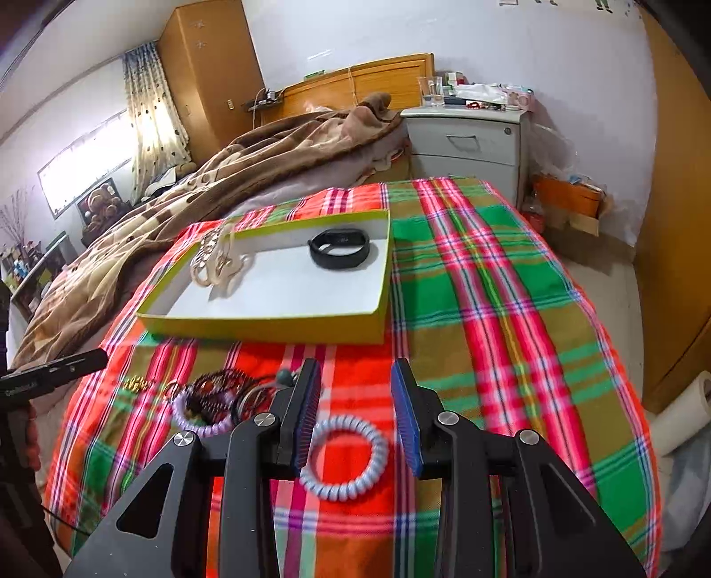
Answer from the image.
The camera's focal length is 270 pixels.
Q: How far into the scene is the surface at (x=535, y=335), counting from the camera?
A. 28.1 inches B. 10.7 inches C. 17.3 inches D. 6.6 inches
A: D
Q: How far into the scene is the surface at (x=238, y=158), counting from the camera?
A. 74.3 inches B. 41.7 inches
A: B
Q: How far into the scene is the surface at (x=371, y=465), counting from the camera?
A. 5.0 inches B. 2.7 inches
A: A
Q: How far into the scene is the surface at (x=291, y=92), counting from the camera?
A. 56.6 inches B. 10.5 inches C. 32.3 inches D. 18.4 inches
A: A
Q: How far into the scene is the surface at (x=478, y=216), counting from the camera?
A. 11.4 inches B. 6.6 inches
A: A
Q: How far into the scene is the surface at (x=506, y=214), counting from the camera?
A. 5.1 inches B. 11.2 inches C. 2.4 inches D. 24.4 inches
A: B
